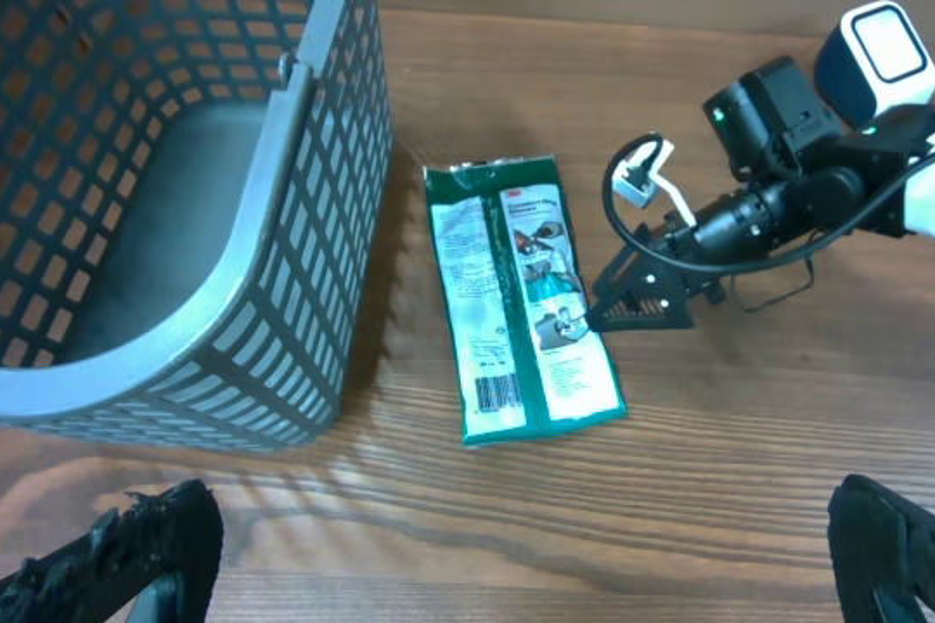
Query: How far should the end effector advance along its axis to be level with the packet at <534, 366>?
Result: I'd say 13.5 inches.
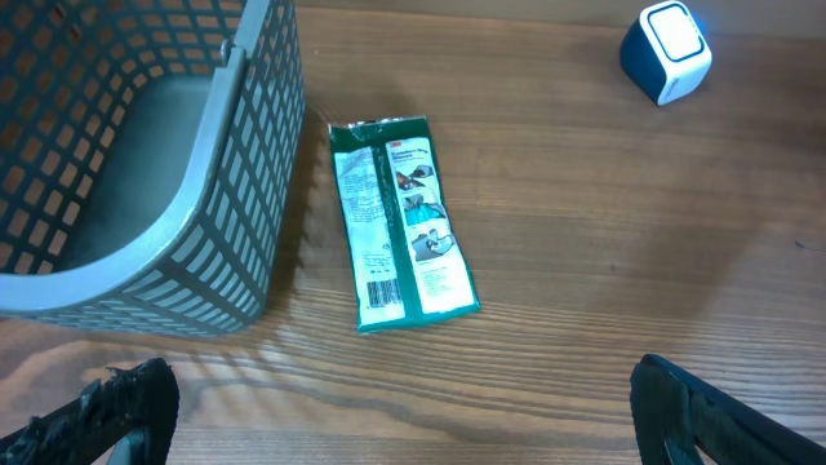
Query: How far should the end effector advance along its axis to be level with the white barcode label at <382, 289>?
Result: I'd say 12.8 inches.
